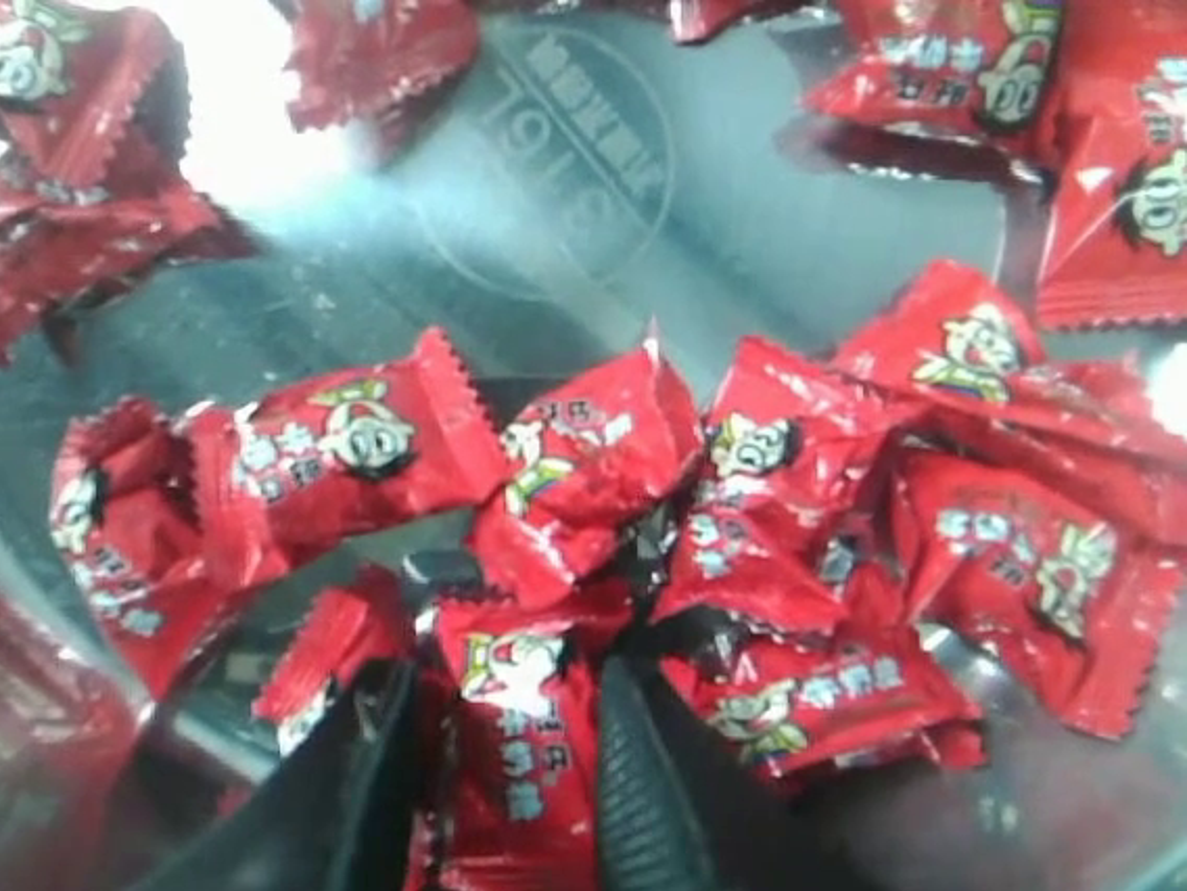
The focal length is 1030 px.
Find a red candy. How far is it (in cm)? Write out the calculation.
Position in the image: (1008, 563)
Edges: (986, 645), (1069, 502)
Size in pixels = √((1069 - 986)² + (645 - 502)²) = 165 px
Physical size ≈ 2.1 cm
Depth = focal length · physical size / size in pixels = 1030 · 2.1 / 165 = 13.1 cm
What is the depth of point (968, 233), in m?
0.148
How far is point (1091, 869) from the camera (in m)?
0.125
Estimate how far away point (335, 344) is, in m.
0.153
